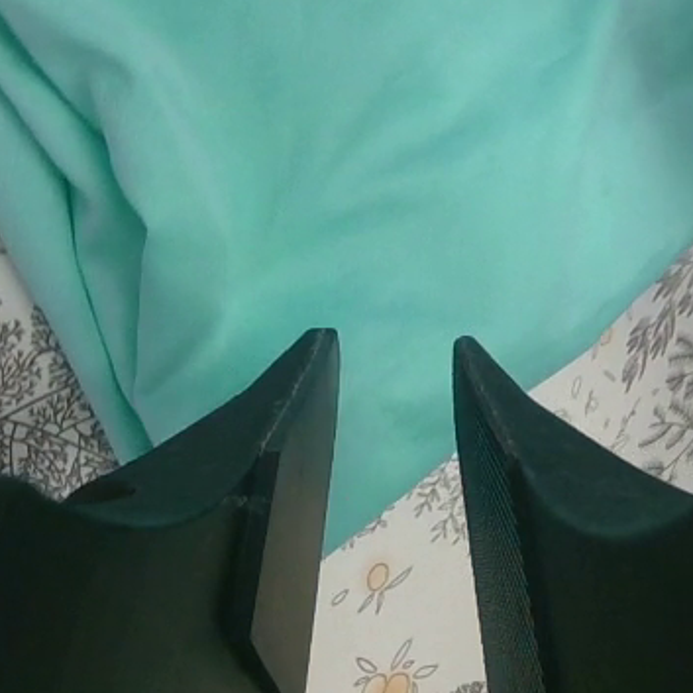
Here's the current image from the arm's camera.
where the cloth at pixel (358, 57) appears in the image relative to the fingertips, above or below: above
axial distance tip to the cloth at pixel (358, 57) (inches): 3.1
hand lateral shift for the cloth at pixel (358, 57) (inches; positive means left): 0.3
